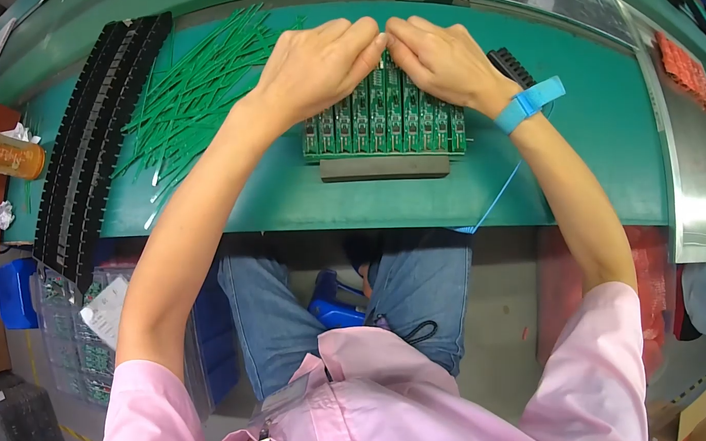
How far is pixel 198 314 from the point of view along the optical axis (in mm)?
685

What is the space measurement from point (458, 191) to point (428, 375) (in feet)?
0.87

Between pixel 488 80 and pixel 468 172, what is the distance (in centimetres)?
11.3

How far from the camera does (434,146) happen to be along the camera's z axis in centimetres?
31.1

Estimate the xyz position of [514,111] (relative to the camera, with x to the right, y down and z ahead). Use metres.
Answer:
(0.145, -0.099, 0.245)

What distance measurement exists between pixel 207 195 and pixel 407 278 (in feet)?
1.30

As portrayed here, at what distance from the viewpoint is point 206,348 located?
0.70 meters

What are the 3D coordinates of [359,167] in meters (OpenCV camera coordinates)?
(0.007, -0.053, 0.313)

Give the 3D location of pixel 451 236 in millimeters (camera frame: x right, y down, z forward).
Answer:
(174, 27, 536)

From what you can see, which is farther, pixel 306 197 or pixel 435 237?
pixel 435 237

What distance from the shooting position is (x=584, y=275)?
254mm

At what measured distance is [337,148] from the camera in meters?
0.31

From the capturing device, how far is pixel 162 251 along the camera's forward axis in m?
0.22

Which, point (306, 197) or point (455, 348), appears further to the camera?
point (455, 348)

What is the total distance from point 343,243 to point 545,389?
89.9 cm

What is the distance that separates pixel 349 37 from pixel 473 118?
7.48 inches

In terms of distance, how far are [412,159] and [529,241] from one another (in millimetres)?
894

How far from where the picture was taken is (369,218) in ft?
1.09

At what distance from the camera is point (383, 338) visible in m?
0.47

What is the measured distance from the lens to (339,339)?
0.47 metres
